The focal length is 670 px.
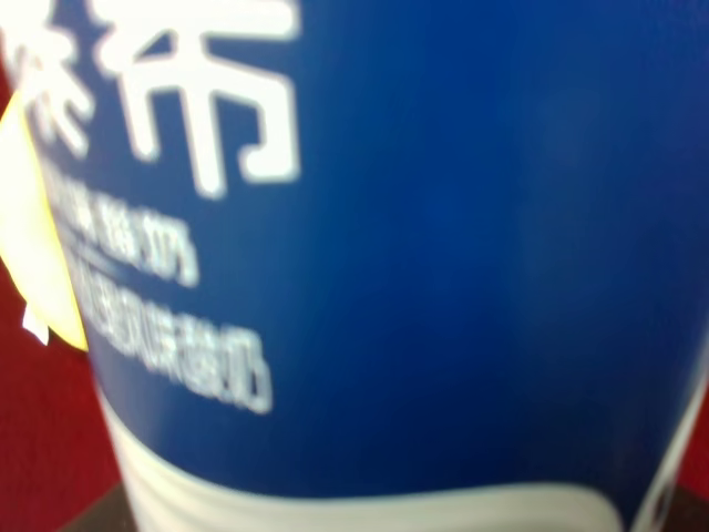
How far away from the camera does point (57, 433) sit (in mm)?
431

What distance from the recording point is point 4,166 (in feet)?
1.413

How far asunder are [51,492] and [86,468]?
0.033m

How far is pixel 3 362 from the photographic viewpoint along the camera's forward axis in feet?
1.470

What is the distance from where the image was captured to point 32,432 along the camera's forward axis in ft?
1.435

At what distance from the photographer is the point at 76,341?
397 mm

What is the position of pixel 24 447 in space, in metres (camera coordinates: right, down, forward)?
(-0.214, 0.116, 0.439)

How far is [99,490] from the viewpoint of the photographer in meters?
0.418

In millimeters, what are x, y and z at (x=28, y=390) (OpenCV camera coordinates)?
(-213, 79, 440)

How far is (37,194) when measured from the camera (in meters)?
0.412

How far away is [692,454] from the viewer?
1.041ft

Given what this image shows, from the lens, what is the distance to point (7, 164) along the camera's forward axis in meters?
0.431

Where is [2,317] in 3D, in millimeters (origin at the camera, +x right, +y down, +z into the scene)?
(-234, 33, 450)
